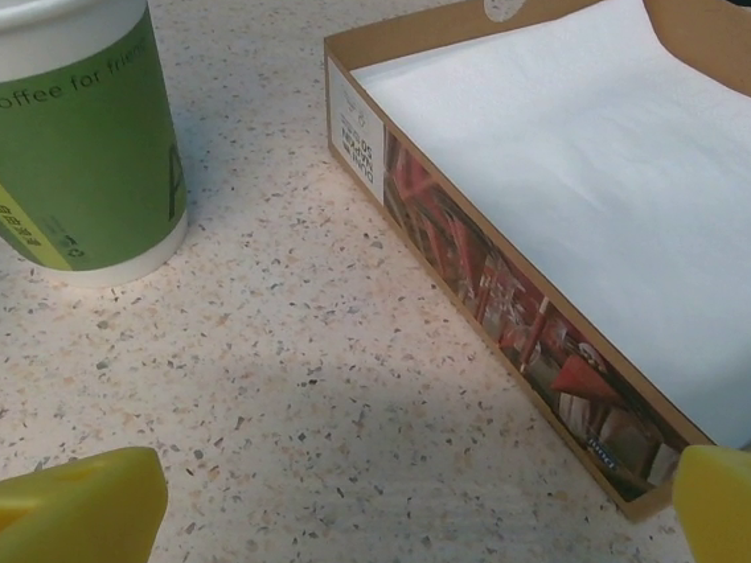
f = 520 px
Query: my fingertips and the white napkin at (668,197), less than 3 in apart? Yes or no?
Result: no
